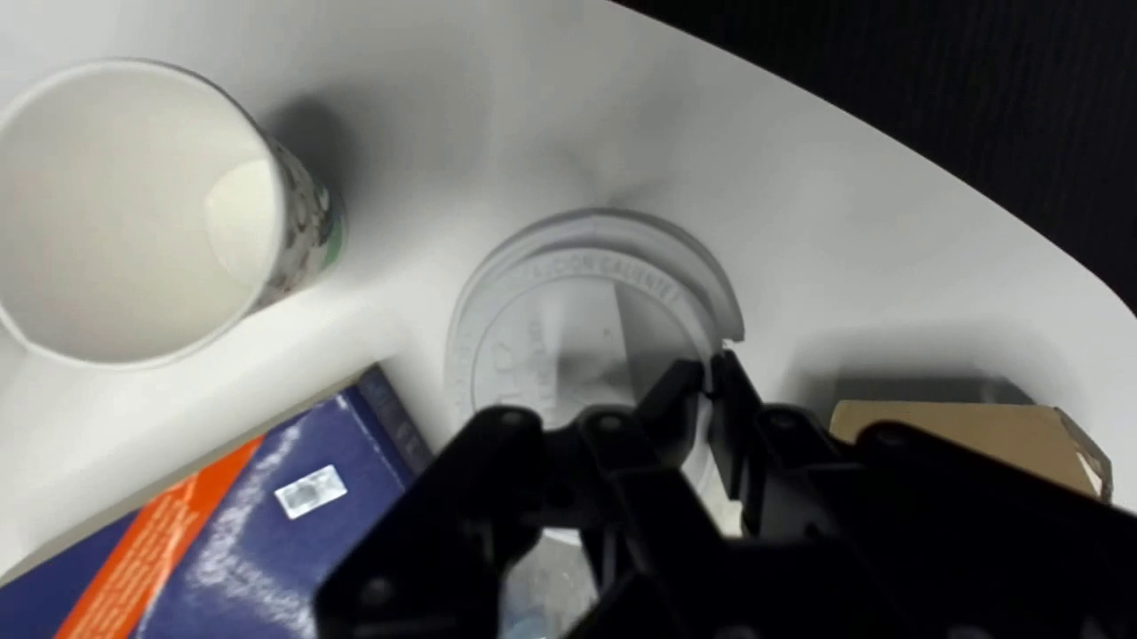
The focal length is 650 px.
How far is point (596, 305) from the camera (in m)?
0.180
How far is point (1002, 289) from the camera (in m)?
0.327
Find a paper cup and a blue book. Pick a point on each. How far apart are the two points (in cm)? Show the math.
Paper cup: pixel (175, 224), depth ≈ 24.1 cm
Blue book: pixel (207, 566), depth ≈ 25.4 cm
Difference across the image ≈ 13.1 cm
Depth difference = 25.4 - 24.1 = 1.3 cm
Total distance = sqrt(difference across the image^2 + depth difference^2) = sqrt(13.1^2 + 1.3^2) = 13.2 cm
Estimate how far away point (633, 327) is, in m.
0.180
